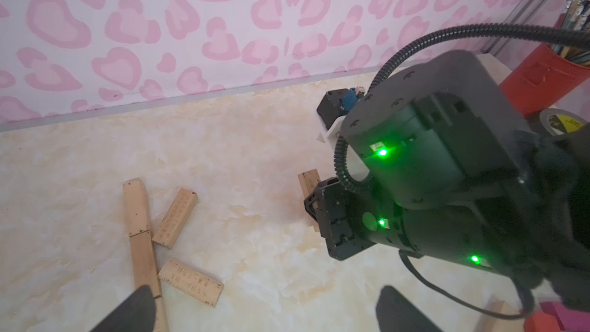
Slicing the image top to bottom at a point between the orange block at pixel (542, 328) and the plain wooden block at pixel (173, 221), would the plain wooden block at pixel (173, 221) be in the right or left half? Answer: left
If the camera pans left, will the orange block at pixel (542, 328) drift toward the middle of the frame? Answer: no
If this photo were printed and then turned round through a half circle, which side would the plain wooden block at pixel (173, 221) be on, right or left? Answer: right
